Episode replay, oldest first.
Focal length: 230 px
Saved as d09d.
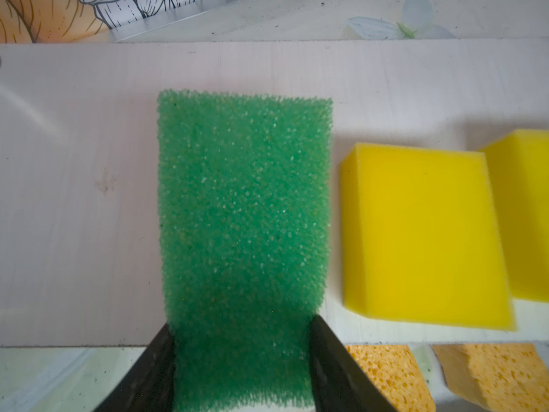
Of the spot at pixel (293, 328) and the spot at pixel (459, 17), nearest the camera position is the spot at pixel (293, 328).
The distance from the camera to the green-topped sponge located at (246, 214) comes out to 0.088 m.
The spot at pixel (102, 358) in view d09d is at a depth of 0.173 m.
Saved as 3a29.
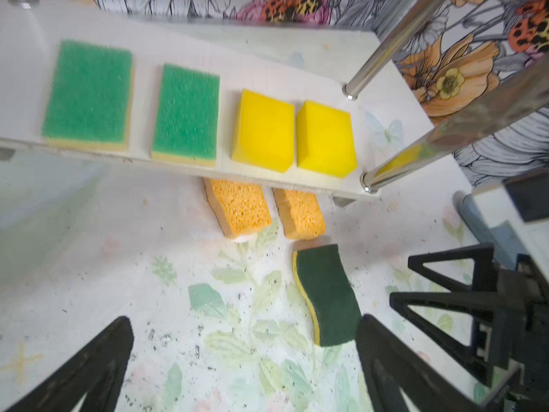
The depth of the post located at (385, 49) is 0.336 m.
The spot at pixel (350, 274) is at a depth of 0.366 m.
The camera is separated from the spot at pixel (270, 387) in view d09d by 0.090 m.
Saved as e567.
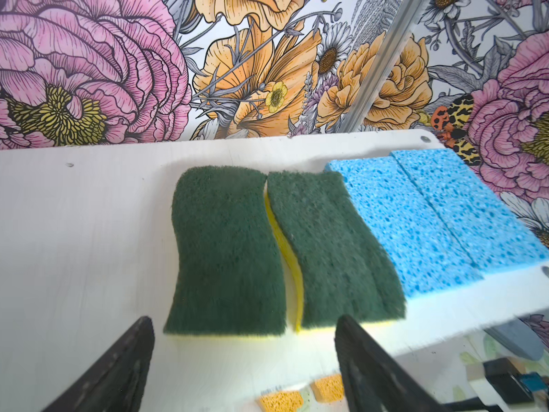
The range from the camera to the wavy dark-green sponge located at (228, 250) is 0.142 m.
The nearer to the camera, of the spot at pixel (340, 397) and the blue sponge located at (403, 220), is the blue sponge located at (403, 220).
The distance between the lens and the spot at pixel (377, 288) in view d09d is 0.120 m.
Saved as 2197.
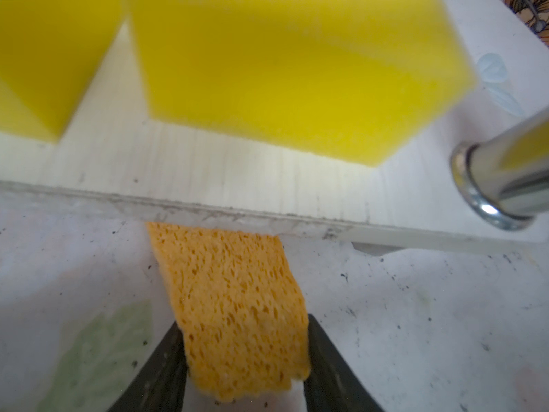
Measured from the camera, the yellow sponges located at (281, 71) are 0.047 m away.
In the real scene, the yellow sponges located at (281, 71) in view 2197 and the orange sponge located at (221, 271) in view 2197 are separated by 0.061 m, point to point.
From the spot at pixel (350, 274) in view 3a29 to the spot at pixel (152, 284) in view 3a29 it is 0.276 m.
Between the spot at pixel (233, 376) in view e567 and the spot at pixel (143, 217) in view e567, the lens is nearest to the spot at pixel (233, 376) in view e567.
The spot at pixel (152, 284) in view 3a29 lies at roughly 0.253 m from the camera.
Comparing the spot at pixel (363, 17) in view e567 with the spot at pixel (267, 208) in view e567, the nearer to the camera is the spot at pixel (267, 208) in view e567.
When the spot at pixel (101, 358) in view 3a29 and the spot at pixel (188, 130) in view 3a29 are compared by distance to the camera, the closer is the spot at pixel (101, 358) in view 3a29.
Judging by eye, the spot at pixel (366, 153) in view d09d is 0.135 m from the camera.
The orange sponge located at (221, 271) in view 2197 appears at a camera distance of 0.080 m.
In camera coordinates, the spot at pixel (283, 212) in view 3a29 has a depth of 0.339 m.
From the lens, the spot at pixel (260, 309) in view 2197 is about 0.079 m away.
